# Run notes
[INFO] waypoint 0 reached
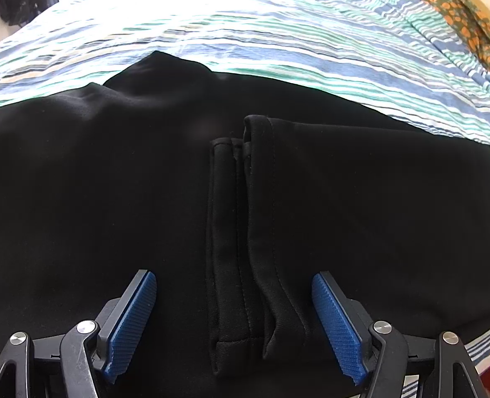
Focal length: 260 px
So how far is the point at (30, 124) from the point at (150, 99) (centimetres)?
9.7

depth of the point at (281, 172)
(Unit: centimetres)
13.0

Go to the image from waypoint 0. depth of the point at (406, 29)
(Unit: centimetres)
65.8

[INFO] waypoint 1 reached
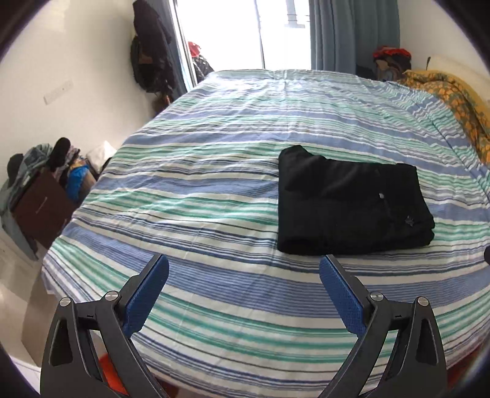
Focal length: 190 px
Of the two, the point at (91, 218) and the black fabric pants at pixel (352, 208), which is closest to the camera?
black fabric pants at pixel (352, 208)

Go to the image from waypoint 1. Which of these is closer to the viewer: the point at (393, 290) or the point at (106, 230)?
point at (393, 290)

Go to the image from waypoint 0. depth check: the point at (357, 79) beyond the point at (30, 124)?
yep

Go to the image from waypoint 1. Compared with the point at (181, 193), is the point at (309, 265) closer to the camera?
yep

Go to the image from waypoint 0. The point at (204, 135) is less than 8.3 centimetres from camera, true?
nope

